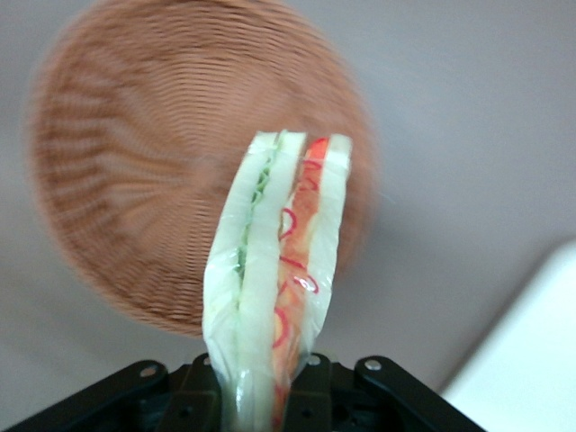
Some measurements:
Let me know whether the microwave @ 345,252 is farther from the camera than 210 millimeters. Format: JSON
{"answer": null}

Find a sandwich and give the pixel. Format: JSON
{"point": [279, 269]}

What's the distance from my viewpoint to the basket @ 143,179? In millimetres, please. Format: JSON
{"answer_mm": 340}

